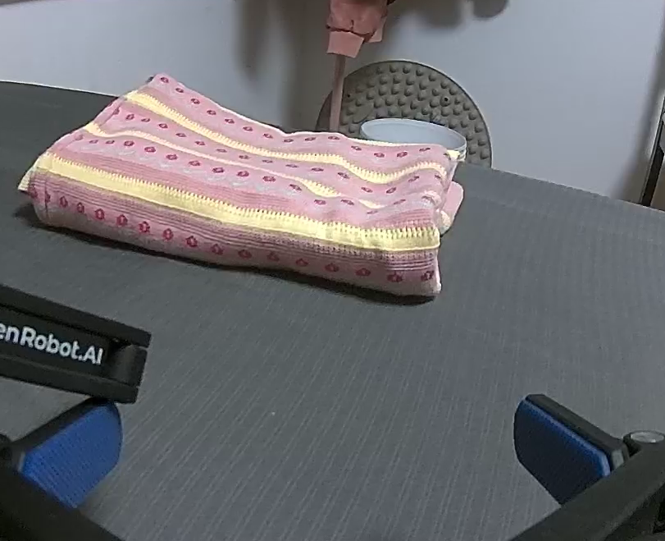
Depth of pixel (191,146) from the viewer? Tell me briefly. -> Close to 40.7 cm.
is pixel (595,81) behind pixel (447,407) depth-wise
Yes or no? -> yes
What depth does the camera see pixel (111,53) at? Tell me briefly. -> Its depth is about 103.1 cm.
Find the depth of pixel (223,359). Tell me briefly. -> I'd estimate 29.3 cm.
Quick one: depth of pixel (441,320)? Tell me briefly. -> It's roughly 33.8 cm from the lens.
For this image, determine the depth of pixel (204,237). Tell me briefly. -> Roughly 35.7 cm.
